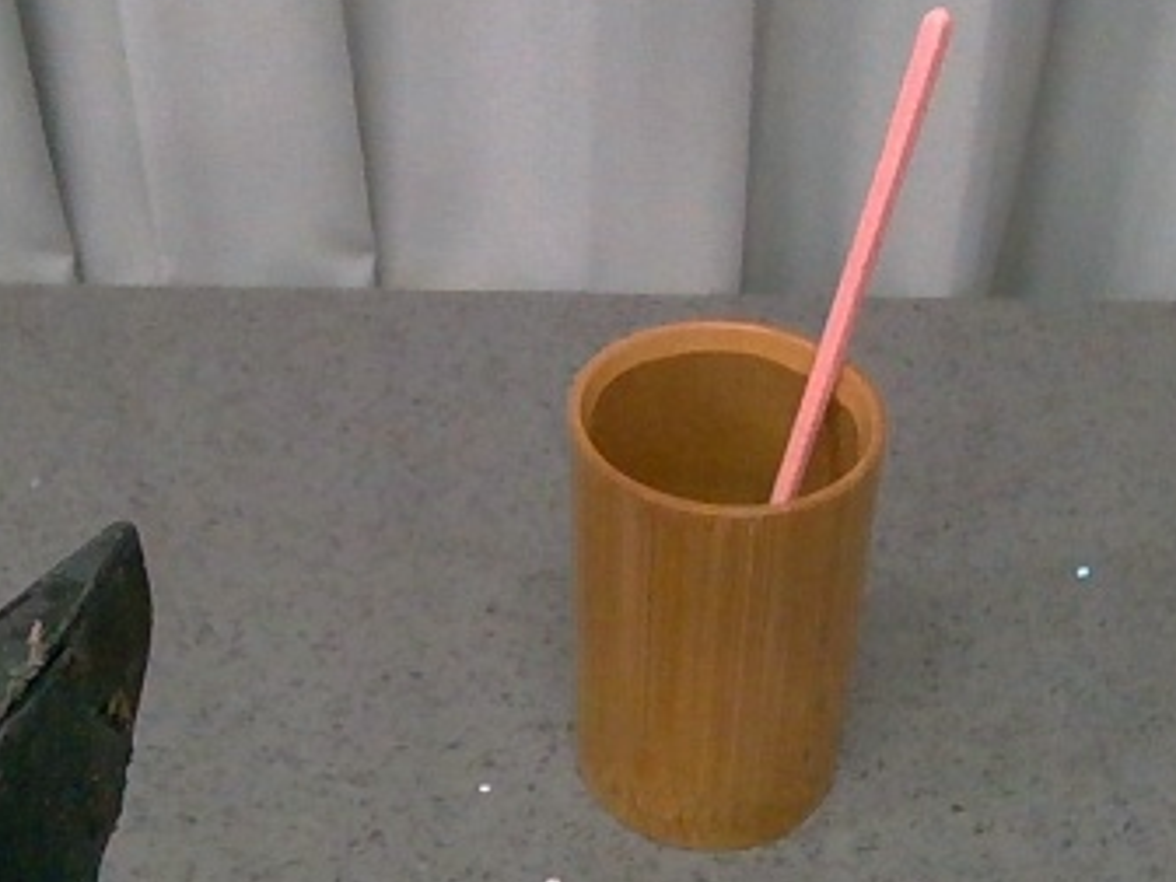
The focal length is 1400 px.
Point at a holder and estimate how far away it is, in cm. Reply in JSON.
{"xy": [722, 586], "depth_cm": 34.5}
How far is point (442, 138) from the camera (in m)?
0.637
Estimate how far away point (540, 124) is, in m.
0.614
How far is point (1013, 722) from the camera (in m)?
0.436
